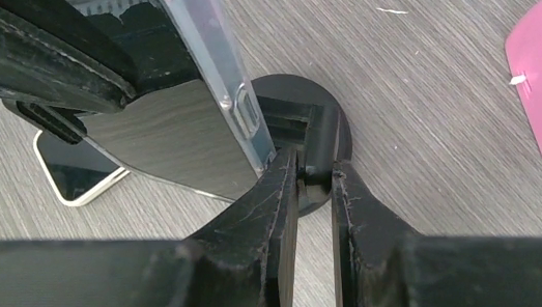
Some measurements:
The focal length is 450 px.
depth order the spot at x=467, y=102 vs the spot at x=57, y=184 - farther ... the spot at x=57, y=184
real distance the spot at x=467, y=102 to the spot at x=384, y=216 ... 26.9cm
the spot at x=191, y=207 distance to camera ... 36.2cm
